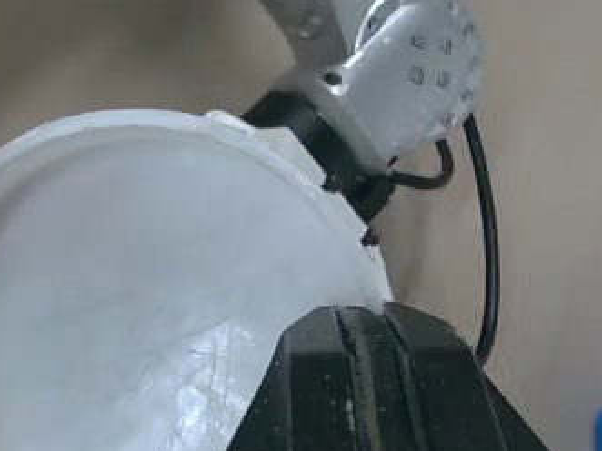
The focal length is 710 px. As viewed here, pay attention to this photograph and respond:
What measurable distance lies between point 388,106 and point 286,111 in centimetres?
3.3

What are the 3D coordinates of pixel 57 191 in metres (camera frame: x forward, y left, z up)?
(0.101, 0.035, 0.005)

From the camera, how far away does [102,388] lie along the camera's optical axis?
110 mm

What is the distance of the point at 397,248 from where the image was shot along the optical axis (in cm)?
32.9

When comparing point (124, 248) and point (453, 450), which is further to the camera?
point (124, 248)

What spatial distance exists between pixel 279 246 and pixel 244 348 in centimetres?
1.7

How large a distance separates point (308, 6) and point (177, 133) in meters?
0.14

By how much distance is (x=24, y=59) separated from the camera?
0.27 metres

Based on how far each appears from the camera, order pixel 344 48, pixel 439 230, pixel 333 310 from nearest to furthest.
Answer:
pixel 333 310 < pixel 344 48 < pixel 439 230

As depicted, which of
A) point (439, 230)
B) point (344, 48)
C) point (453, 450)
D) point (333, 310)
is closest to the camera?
point (453, 450)

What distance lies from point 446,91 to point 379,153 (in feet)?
0.10

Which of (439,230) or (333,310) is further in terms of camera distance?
(439,230)

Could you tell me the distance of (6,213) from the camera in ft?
0.33

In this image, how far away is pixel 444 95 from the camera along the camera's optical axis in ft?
0.79

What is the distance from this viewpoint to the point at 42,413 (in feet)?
0.35

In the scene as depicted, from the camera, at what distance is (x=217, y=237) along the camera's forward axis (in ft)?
0.35

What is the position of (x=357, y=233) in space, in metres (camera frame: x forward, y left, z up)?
(0.108, -0.009, -0.001)

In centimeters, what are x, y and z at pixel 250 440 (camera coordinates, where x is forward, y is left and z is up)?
(6.6, 0.5, -2.0)

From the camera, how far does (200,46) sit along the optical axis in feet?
0.98

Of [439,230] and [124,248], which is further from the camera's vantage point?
[439,230]

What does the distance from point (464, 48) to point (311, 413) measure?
198 millimetres

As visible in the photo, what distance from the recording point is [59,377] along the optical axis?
10.7 cm
